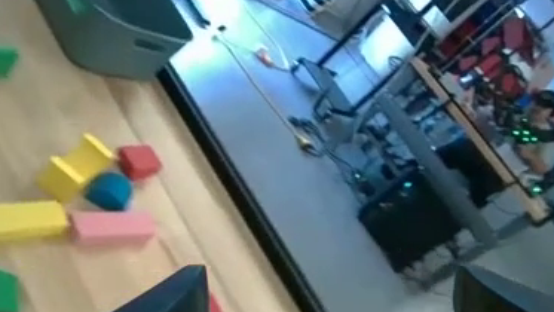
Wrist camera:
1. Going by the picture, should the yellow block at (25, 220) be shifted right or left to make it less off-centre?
right
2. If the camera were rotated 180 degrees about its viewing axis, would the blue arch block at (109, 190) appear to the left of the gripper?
no
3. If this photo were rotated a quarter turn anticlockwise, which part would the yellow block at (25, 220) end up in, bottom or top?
bottom
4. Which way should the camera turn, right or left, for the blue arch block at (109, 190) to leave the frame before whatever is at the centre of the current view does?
right
